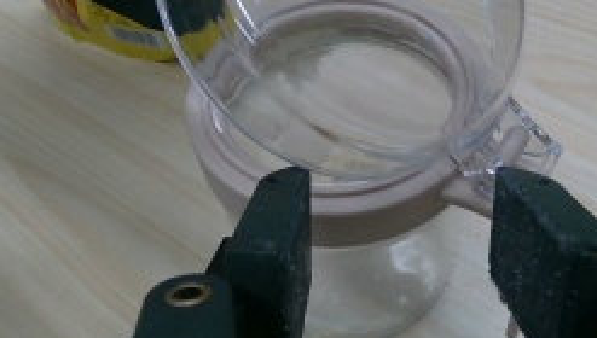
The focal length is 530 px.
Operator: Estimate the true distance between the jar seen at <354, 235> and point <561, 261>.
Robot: About 56 millimetres apart.
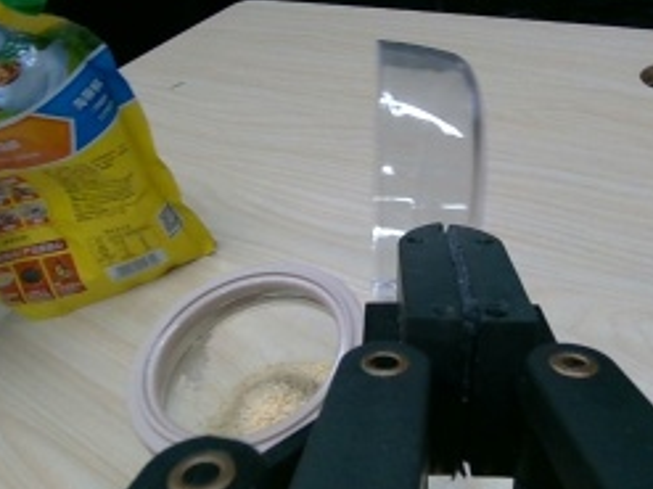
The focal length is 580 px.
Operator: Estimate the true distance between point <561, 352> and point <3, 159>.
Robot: About 309 millimetres apart.
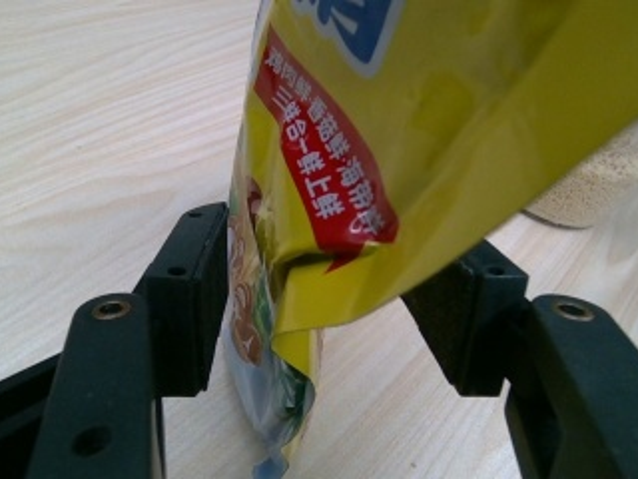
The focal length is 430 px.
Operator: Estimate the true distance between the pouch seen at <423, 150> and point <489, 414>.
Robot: About 156 millimetres apart.
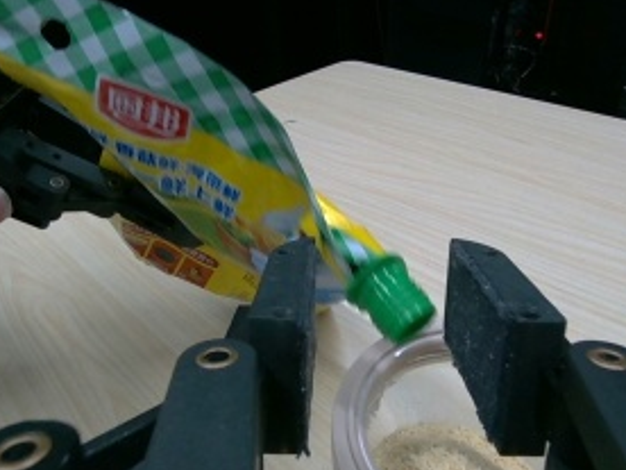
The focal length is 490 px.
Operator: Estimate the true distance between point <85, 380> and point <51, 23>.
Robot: About 202 millimetres apart.
